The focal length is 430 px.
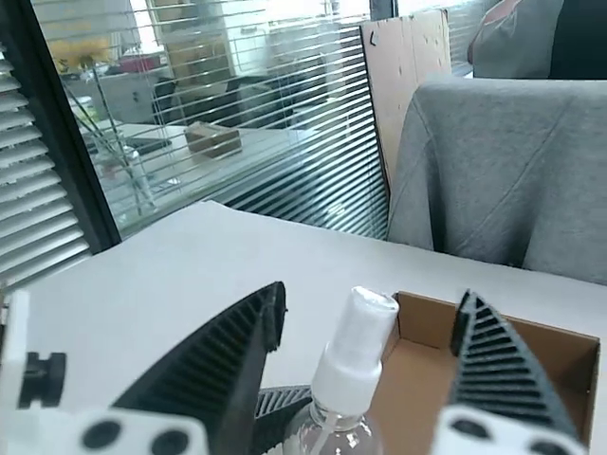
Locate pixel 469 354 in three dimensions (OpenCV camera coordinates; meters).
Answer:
(0.035, 0.028, 0.095)

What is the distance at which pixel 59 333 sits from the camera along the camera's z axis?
0.56 meters

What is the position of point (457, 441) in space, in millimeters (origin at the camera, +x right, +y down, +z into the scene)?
(24, 35, 70)

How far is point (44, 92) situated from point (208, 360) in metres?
0.76

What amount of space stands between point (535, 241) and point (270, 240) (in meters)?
0.38

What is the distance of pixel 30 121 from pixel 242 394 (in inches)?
30.01

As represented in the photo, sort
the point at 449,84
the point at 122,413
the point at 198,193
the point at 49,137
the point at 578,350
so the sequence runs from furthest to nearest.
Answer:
1. the point at 198,193
2. the point at 49,137
3. the point at 449,84
4. the point at 578,350
5. the point at 122,413

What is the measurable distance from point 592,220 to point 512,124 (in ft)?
0.45

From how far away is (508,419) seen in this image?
0.08 m

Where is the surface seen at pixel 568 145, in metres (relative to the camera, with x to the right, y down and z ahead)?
(0.268, -0.085, 0.447)

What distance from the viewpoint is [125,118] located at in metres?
0.83

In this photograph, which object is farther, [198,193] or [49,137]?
[198,193]

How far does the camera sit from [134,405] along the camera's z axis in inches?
3.24

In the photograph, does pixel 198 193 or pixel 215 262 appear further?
pixel 198 193

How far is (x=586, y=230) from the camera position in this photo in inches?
18.83

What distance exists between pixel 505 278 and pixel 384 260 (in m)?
0.15

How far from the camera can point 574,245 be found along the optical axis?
19.48 inches

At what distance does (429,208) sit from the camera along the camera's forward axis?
0.62 m

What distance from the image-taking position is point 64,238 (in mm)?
748

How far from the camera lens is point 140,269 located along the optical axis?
0.68m

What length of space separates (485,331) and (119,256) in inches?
28.43

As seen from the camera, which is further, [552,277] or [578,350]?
[552,277]

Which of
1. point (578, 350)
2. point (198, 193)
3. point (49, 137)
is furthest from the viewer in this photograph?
point (198, 193)
